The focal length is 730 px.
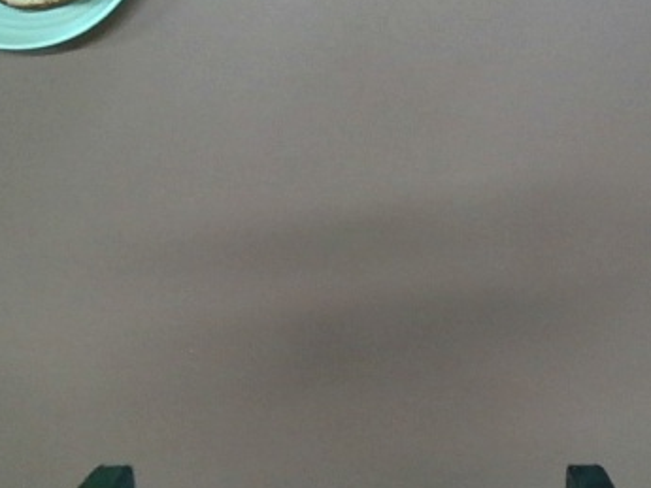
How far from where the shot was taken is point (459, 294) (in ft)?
1.83

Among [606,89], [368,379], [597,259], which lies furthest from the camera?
[368,379]

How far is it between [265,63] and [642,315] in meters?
0.34

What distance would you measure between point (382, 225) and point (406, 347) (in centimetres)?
10.0

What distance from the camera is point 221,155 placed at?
54.5 cm

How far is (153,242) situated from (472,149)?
0.816 feet

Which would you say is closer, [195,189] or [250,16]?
[250,16]

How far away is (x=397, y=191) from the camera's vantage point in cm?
54.1

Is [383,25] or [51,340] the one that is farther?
[51,340]

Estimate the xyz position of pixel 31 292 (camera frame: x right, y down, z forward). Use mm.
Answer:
(-223, 37, 585)

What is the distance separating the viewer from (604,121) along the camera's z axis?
51.5 centimetres

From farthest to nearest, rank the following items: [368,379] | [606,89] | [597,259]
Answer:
[368,379]
[597,259]
[606,89]

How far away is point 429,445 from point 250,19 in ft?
1.17

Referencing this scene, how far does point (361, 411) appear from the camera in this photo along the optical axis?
1.931 ft

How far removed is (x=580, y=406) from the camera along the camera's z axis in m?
0.57

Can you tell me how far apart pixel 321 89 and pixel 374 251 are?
12.7cm

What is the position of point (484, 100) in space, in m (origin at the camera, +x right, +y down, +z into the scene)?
(0.115, -0.104, 0.519)

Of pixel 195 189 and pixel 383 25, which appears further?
pixel 195 189

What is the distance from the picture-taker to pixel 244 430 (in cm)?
60.1

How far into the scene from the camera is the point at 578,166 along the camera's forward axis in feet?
1.72

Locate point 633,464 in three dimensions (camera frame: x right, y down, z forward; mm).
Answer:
(251, 180, 582)

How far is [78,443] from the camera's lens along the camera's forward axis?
2.020 ft

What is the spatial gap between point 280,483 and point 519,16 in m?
0.41
